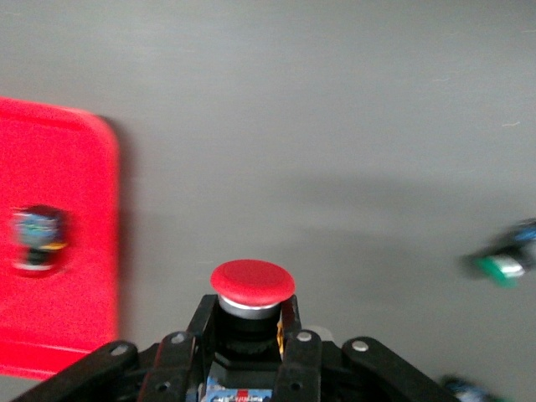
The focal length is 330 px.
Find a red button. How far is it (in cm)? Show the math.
Position in the image: (249, 282)
Edge pixels: (211, 283), (294, 283)
Size in pixels = 294 - 211 = 83 px
Physical size ≈ 3.8 cm
Depth = focal length × physical size / size in pixels = 330 × 3.8 / 83 = 15.1 cm
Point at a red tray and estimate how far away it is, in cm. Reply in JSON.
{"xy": [59, 151], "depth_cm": 33.8}
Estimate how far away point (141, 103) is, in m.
0.322
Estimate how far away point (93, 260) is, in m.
0.377
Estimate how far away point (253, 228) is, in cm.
35.9
